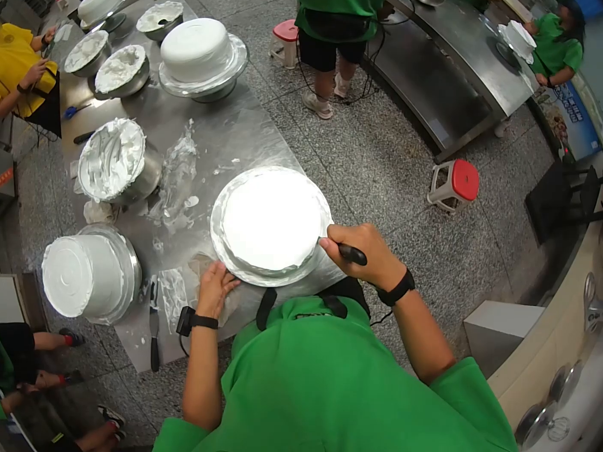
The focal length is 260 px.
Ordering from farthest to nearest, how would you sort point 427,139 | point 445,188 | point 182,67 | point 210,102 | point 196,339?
point 427,139 > point 445,188 > point 210,102 > point 182,67 > point 196,339

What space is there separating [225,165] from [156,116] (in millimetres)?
344

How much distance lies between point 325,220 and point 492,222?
161.7cm

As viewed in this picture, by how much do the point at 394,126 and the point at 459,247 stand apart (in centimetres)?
89.9

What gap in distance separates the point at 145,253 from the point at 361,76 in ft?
5.587

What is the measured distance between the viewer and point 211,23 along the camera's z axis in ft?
1.775

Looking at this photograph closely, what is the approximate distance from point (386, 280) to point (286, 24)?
1798 mm

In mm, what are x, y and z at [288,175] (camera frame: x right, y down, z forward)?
(-29, -120, 616)

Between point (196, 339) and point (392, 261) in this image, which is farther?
point (196, 339)

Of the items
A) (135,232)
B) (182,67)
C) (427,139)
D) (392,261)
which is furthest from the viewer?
(427,139)

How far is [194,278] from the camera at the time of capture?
2.254ft

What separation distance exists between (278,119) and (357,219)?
771 millimetres

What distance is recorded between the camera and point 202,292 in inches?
21.43

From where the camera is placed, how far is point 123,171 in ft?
1.708

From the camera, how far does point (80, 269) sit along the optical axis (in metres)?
0.435

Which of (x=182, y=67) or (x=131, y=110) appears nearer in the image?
(x=182, y=67)

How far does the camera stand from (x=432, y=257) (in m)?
1.508

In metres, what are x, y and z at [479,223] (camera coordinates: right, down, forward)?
(1.255, -0.016, 1.540)

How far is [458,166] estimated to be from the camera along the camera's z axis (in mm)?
1321

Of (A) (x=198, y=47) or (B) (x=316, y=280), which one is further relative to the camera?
(B) (x=316, y=280)

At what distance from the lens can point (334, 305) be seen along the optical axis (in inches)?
23.10

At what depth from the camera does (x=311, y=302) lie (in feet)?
2.052

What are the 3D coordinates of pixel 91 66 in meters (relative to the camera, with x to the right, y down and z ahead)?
(-0.861, -0.694, 0.690)
